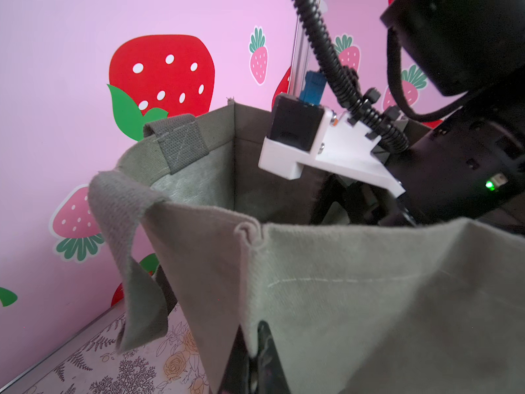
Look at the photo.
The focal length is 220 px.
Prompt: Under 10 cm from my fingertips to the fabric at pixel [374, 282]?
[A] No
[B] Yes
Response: [B] Yes

